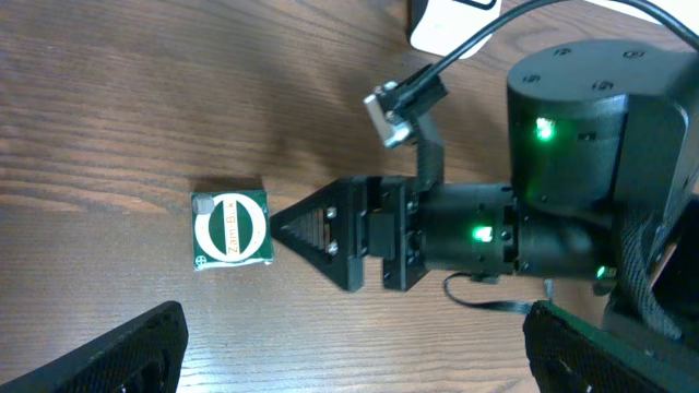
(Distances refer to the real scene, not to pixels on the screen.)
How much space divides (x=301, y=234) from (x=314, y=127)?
15.9cm

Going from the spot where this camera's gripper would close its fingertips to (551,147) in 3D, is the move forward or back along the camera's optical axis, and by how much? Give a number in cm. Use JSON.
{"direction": "forward", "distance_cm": 4.5}

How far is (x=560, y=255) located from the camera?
0.180m

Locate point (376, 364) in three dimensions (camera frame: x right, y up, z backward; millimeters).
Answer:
(23, -162, -342)

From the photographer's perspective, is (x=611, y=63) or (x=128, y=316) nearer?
(x=611, y=63)

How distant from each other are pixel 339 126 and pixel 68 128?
0.234m

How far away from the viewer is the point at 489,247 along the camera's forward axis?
195mm

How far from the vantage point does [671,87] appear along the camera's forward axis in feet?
0.392

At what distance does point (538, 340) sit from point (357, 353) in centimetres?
27.6

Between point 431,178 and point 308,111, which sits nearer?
point 431,178

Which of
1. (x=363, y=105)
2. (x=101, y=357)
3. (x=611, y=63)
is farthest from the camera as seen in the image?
(x=363, y=105)

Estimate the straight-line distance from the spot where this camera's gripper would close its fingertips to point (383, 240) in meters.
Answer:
0.106

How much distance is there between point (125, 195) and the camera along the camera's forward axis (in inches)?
11.51

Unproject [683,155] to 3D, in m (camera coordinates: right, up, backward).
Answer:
(0.115, 0.014, -0.122)

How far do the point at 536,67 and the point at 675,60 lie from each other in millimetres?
46

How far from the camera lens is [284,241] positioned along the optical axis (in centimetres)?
23.9

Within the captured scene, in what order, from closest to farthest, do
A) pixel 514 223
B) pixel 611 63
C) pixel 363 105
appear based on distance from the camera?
1. pixel 611 63
2. pixel 514 223
3. pixel 363 105

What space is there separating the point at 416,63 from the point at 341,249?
11.58 inches

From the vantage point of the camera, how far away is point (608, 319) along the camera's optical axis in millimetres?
158

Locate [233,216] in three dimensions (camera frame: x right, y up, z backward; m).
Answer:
(-0.100, -0.016, -0.296)

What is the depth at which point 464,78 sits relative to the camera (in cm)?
43.8

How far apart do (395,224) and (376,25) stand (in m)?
0.298

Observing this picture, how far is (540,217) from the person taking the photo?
18.2cm

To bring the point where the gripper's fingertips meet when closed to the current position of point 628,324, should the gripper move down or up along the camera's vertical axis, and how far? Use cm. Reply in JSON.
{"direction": "down", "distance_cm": 2.1}

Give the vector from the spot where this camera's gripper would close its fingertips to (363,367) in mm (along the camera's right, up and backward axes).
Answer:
(11, -129, -242)

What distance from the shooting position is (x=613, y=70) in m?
0.135

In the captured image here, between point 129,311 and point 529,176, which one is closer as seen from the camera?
point 529,176
